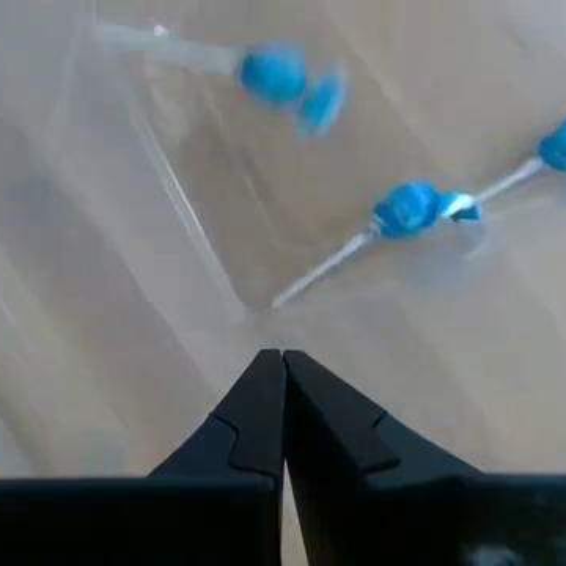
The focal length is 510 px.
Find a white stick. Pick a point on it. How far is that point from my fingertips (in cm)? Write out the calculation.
Where the fingertips would meet: pixel (289, 371), depth: about 10.9 cm
White stick: pixel (206, 57), depth: about 22.4 cm
Forward = object depth - fingertip depth = 22.4 - 10.9 = 11.5 cm
Right of the fingertips: about -2.5 cm
Down from the fingertips: about -11.8 cm
Total distance = sqrt(forward^2 + right^2 + down^2) = sqrt(11.5^2 + (-2.5)^2 + (-11.8)^2) = 16.7 cm
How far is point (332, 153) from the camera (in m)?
0.219
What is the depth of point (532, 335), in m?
0.211
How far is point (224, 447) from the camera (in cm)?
6.5
